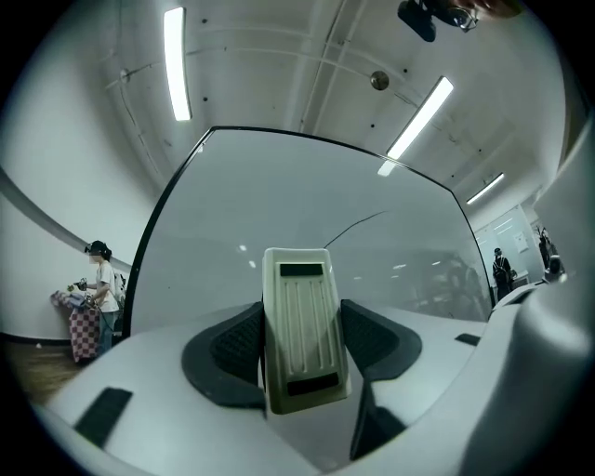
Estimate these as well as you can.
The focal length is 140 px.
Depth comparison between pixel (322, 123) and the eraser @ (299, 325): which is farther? Pixel (322, 123) is deeper.
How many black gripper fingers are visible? Two black gripper fingers are visible.
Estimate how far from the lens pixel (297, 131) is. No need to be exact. That's 1841 millimetres.
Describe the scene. A gripper holds a pale, ribbed rectangular object with dark strips at both ends, in front of a large whiteboard with a dark curved line on it. The room has white walls and long ceiling lights. A person in a white top stands by a checkered cloth on the left, and someone in dark clothes is in the distance on the right.
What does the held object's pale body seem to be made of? It seems to be made of plastic.
